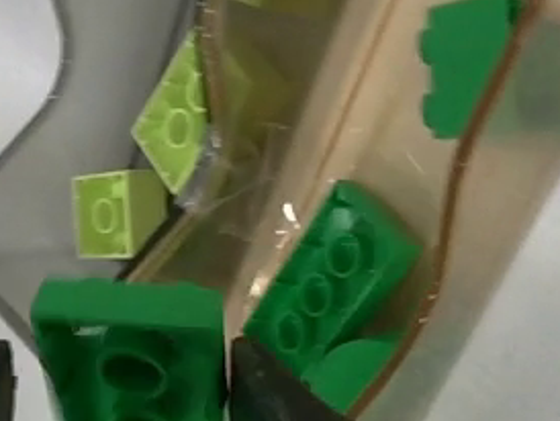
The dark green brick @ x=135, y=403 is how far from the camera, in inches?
around 5.3 inches
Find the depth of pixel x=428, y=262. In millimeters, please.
around 238 millimeters
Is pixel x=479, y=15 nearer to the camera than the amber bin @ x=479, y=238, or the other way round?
pixel x=479, y=15
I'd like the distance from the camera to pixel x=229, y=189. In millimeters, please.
around 247 millimeters
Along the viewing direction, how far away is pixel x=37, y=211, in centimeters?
around 30.1 centimeters
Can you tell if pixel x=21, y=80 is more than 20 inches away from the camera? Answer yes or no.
no
